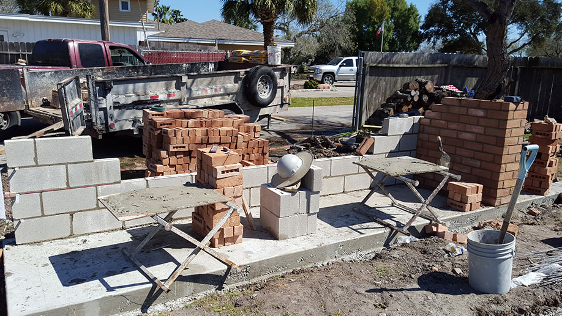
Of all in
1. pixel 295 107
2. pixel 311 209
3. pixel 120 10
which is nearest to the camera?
pixel 311 209

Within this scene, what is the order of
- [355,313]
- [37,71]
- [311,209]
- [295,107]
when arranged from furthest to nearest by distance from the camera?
1. [295,107]
2. [37,71]
3. [311,209]
4. [355,313]

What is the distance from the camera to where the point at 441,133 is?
697cm

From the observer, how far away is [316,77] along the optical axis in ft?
86.6

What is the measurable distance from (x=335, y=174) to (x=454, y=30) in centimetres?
2934

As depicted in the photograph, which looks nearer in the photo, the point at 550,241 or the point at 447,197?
the point at 550,241

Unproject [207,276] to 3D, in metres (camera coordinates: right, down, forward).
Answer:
(-0.67, 1.09, 4.07)

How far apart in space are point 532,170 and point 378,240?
11.4 feet

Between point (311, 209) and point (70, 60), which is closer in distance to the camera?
point (311, 209)

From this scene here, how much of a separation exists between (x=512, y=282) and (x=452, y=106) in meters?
3.11

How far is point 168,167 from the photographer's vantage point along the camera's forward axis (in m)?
6.01

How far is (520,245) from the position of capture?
17.6ft

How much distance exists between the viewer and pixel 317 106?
17694mm

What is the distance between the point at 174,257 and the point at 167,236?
583 millimetres

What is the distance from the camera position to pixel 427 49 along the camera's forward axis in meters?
50.3

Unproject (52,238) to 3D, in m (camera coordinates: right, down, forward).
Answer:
(-2.41, 0.85, 4.68)

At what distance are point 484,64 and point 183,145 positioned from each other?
1266 cm

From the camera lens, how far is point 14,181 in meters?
4.40

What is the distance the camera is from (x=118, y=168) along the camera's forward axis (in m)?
4.90

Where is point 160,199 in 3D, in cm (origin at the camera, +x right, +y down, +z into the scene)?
(-112, 39, 410)

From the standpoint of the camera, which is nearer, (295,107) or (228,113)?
(228,113)

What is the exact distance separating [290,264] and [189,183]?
1505 mm

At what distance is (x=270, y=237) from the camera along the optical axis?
16.1 ft
